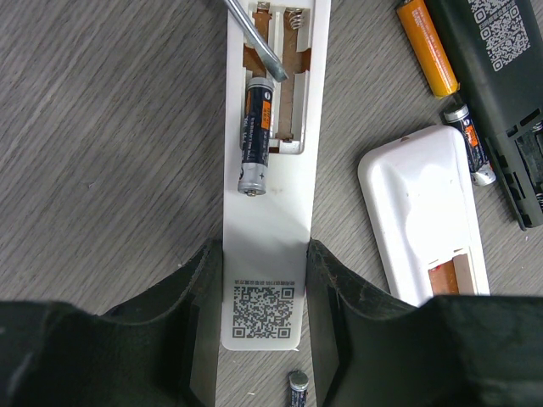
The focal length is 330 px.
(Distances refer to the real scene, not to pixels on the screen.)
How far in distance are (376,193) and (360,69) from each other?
2.13 inches

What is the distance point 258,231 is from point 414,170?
2.82 inches

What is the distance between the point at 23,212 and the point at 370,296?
13.6 cm

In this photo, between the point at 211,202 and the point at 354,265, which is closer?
the point at 211,202

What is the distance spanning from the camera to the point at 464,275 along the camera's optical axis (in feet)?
0.544

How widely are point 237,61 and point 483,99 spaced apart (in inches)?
4.30

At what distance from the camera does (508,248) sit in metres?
0.186

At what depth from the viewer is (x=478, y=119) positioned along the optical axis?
0.151 m

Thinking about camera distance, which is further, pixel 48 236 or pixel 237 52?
pixel 48 236

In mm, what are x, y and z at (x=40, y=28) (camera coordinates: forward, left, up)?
(118, 83, 63)

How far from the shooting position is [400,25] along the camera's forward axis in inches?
5.59

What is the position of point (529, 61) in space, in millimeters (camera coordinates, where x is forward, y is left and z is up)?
(142, -111, 62)

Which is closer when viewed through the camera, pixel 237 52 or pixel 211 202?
pixel 237 52

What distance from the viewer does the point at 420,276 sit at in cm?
15.5

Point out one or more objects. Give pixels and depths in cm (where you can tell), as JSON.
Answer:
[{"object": "orange band", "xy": [266, 111]}, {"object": "black remote", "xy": [501, 85], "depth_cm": 14.3}, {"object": "long white remote control", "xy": [267, 199], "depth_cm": 12.7}]

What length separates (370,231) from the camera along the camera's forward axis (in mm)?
166

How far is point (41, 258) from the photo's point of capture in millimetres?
139

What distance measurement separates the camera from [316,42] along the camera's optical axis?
11.5 cm
